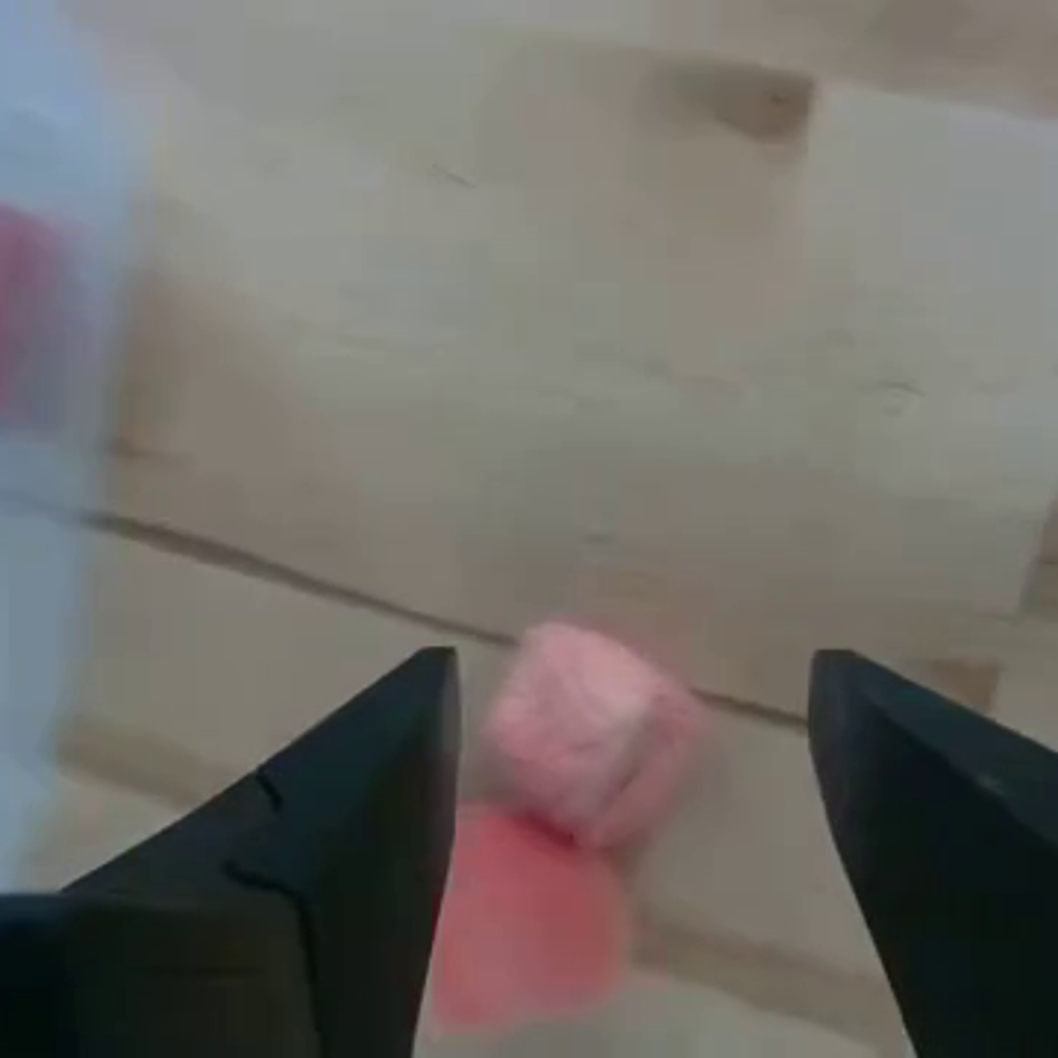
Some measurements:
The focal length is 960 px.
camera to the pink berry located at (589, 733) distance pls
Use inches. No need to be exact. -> Its depth is about 5 inches.
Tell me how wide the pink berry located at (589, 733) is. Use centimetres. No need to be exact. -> Around 3 centimetres, I'd say.
